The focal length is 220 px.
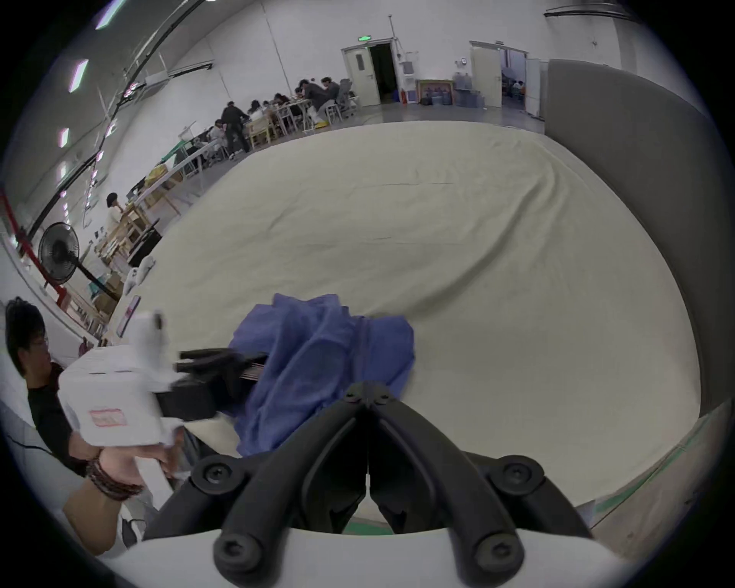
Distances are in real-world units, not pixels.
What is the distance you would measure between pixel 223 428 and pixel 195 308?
0.909 feet

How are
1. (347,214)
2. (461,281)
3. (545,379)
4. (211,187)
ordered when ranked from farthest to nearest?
1. (211,187)
2. (347,214)
3. (461,281)
4. (545,379)

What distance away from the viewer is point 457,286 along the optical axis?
0.292 meters

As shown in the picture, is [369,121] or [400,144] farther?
[369,121]

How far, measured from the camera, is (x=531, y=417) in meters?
0.172

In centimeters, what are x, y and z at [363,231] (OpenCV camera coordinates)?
(-0.7, -11.8, 39.9)

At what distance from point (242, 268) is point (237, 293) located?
6.7 cm

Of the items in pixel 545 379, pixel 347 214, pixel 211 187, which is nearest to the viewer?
pixel 545 379

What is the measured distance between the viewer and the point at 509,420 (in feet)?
0.588

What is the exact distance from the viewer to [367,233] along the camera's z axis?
39.4 cm

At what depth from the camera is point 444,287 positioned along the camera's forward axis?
0.964 feet

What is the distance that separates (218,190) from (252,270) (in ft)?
2.852

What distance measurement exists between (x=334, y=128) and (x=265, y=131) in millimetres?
1829

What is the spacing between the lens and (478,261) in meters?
0.309

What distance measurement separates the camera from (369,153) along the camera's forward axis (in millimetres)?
667

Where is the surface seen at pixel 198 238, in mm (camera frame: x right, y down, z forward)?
(-577, -192, 583)

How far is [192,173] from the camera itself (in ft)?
17.131

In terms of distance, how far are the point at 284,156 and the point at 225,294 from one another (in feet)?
2.875

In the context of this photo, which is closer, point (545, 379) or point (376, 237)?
point (545, 379)

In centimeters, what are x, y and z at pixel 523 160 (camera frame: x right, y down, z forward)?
(52.0, -44.4, 51.0)

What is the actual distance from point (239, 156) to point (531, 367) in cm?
637.6

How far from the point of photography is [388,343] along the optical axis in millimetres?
234

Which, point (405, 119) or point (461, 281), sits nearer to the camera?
point (461, 281)
